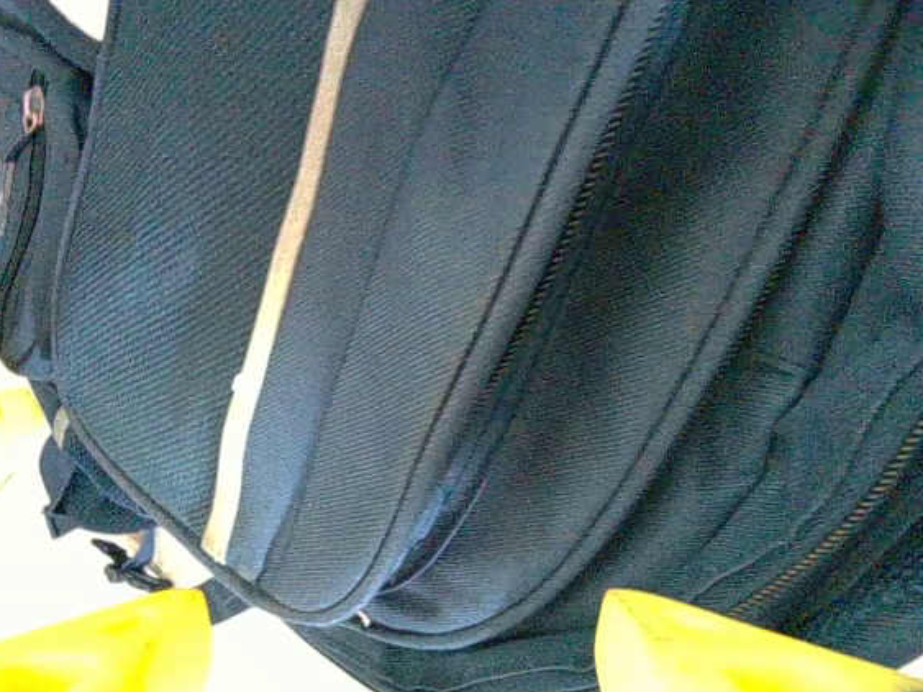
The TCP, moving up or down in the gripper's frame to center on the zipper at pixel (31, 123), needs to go 0.056 meters up.
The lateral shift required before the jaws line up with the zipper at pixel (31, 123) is 0.138 meters to the left.
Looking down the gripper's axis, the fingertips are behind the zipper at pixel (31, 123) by 0.185 meters.
